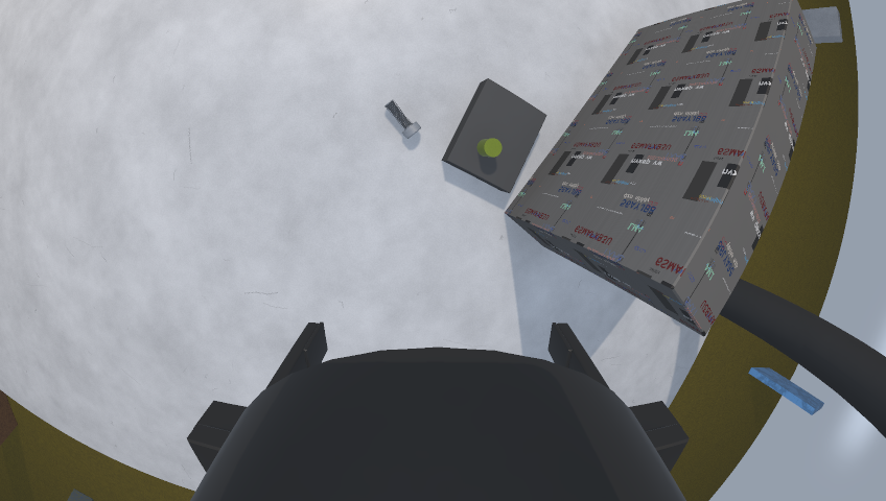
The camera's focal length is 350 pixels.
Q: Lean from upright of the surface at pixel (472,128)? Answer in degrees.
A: 90°.
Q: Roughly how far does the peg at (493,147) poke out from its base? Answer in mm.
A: 14 millimetres.
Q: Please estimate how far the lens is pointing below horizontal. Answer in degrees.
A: 70°.
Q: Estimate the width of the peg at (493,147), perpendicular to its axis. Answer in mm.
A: 12 millimetres.
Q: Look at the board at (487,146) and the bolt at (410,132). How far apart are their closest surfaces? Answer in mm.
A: 24 millimetres.
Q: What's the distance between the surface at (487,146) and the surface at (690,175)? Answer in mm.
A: 124 millimetres.
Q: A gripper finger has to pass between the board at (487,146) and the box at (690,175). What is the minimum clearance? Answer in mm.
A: 12 millimetres.
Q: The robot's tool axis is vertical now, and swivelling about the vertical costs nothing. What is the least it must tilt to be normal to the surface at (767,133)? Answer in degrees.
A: 0°.
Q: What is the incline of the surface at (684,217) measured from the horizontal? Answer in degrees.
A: 90°.
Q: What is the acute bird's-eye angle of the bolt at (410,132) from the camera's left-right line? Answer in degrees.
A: 51°.
